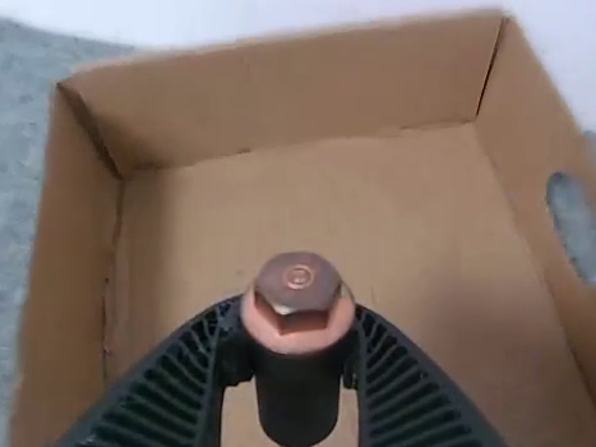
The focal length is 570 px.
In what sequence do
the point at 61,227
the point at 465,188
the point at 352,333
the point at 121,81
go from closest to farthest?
the point at 352,333, the point at 61,227, the point at 121,81, the point at 465,188

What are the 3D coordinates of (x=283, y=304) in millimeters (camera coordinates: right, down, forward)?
(-3, 15, 107)

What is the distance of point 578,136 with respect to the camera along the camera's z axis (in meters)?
0.212

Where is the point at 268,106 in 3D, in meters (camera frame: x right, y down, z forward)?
(-0.014, -0.055, 0.274)

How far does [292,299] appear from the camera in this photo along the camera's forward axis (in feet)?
0.354

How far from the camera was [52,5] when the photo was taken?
13.67 inches

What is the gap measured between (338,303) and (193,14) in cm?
25.7

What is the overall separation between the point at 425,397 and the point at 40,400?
0.131m

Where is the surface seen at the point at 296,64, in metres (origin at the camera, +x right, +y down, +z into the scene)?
(-0.001, -0.072, 0.259)

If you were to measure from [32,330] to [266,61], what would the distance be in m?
0.143

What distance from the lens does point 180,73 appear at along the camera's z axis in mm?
252

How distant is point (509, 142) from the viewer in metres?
0.264

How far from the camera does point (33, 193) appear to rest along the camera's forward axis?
29.6cm

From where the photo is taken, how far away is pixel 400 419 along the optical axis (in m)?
0.094

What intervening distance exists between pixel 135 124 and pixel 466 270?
0.166m

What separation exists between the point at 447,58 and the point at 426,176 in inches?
2.30

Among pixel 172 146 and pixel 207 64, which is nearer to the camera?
pixel 207 64

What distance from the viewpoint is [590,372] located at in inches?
8.78

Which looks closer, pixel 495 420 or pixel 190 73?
pixel 495 420

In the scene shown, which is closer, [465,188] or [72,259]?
[72,259]

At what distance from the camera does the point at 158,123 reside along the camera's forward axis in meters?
0.271

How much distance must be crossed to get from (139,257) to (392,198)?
12.4 centimetres

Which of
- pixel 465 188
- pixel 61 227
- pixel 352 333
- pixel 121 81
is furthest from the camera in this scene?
pixel 465 188
